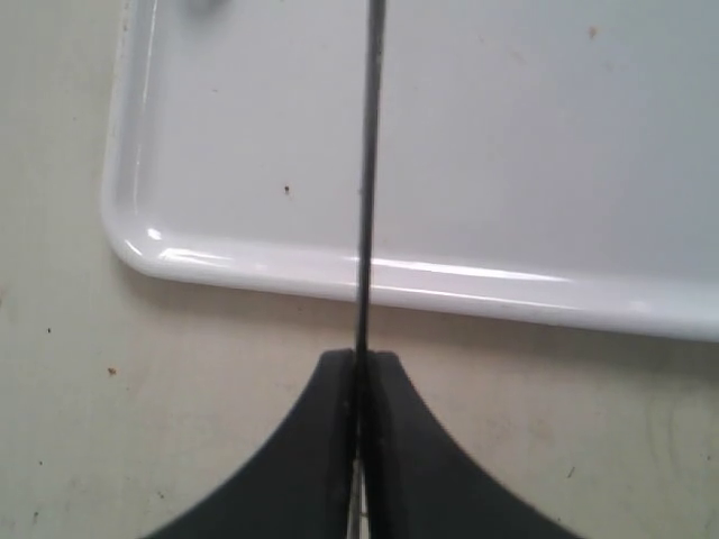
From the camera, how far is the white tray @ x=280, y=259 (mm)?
215 millimeters
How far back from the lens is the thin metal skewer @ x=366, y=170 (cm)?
21.0 centimeters
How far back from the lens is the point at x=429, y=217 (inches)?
8.2 inches
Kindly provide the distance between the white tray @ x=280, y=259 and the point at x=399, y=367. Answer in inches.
4.6 inches
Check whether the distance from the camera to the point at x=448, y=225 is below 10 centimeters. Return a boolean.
false
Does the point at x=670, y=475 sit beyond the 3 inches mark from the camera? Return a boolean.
true
